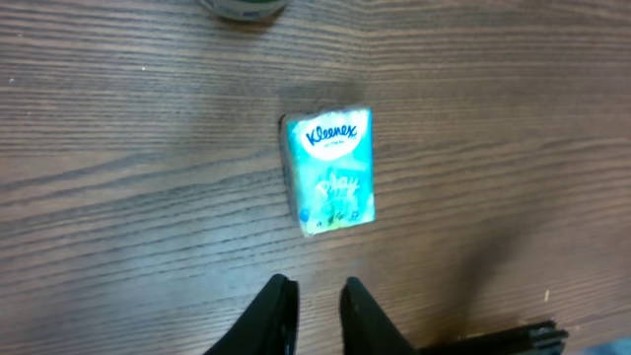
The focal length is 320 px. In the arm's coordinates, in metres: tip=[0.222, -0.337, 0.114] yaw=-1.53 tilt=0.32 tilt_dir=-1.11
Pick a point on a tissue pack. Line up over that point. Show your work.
Tissue pack: at (327, 136)
Where the gripper would land: (259, 171)
Error right in the image ≈ 0.035 m
Error up in the image ≈ 0.027 m
Image right, in the arm's axes = (cos(yaw), sin(yaw)) = (cos(-1.53), sin(-1.53)) = (0.041, -0.999)
Image up, in the arm's axes = (-sin(yaw), cos(yaw)) = (0.999, 0.041)
Move = error right × image right + error up × image up = 0.035 × (0.041, -0.999) + 0.027 × (0.999, 0.041) = (0.028, -0.034) m
Target = tip + move = (0.222, -0.337) + (0.028, -0.034) = (0.250, -0.371) m
Distance to move = √(0.028² + (-0.034)²) = 0.044 m
Lined up before moving (within 0.02 m)? 0.044 ≥ 0.02, so no
